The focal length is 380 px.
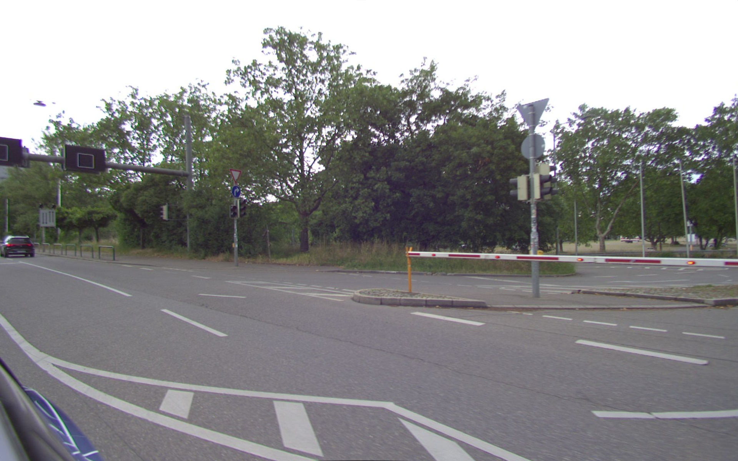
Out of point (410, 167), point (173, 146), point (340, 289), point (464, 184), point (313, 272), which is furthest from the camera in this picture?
point (173, 146)

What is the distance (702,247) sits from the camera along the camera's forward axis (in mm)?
32769

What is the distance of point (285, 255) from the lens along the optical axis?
74.3ft

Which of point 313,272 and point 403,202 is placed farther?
point 403,202

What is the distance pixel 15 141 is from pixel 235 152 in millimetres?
10159

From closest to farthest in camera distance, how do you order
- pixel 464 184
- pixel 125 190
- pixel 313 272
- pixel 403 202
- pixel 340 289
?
pixel 340 289
pixel 313 272
pixel 464 184
pixel 403 202
pixel 125 190

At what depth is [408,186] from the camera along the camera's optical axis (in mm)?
20956

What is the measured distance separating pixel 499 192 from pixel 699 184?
28.8 metres

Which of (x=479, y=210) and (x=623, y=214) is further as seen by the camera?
(x=623, y=214)

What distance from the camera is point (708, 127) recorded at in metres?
30.8

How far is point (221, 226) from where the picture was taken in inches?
880

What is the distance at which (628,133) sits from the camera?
3735cm

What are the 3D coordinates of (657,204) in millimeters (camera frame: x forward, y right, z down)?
(34473, 26477, -2198)

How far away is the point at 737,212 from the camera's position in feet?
101

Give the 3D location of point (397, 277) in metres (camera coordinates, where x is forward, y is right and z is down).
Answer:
(15.12, 1.34, 1.86)

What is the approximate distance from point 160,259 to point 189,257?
9.37 ft

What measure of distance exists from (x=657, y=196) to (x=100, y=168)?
42482 millimetres

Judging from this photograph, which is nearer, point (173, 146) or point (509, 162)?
point (509, 162)

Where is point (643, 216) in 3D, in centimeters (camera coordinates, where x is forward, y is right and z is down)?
(3599, 2632, -116)

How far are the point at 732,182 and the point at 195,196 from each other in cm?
4104

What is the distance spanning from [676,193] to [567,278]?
24.0 m

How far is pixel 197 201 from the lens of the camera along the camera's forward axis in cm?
2362

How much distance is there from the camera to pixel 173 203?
25861 mm
